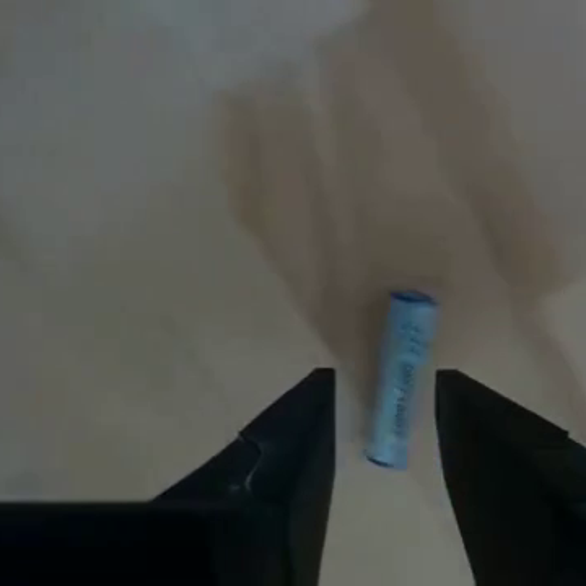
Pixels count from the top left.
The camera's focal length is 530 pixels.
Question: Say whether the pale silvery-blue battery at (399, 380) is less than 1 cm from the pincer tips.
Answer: No

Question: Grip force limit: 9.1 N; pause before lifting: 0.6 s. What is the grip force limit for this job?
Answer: 9.1 N

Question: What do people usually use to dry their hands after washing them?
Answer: A towel

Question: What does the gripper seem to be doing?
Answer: It seems to be picking up or putting down a small object on a pale surface.

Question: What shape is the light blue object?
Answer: It is a long, thin cylinder.

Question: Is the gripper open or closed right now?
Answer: Open

